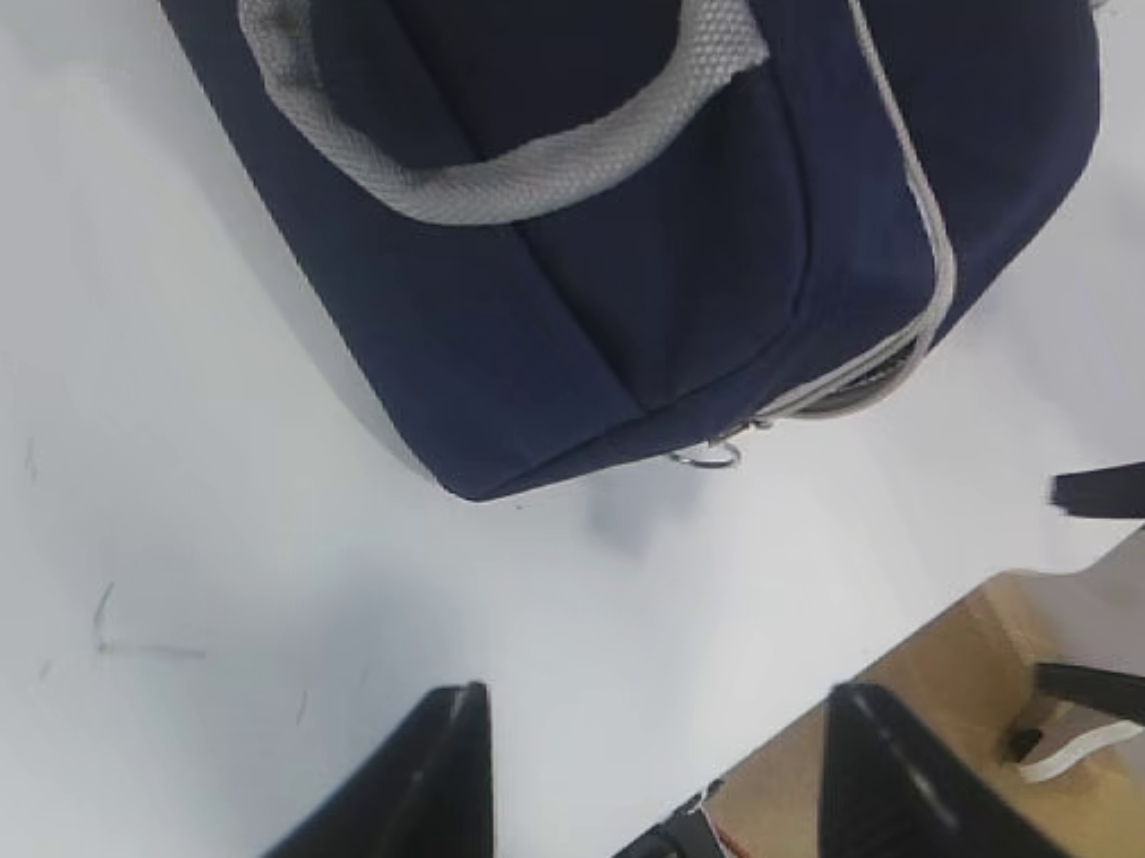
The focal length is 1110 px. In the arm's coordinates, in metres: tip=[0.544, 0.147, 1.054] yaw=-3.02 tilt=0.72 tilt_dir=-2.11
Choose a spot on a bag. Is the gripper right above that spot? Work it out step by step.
Bag: pixel (641, 213)
Where the gripper would land: (250, 701)
Gap right in the image: about 0.039 m
Gap up in the image: about 0.101 m
Image right, in the arm's axes = (cos(yaw), sin(yaw)) = (cos(-3.02), sin(-3.02)) = (-0.993, -0.121)
Image up, in the arm's axes = (-sin(yaw), cos(yaw)) = (0.121, -0.993)
Move = gap right * image right + gap up * image up = 0.039 * (-0.993, -0.121) + 0.101 * (0.121, -0.993) = (-0.027, -0.105) m
Target = tip + move = (0.544, 0.147) + (-0.027, -0.105) = (0.517, 0.042) m
Length of the move = sqrt((-0.027)^2 + (-0.105)^2) = 0.108 m
Lined up (within 0.02 m)? 0.108 >= 0.02, so no
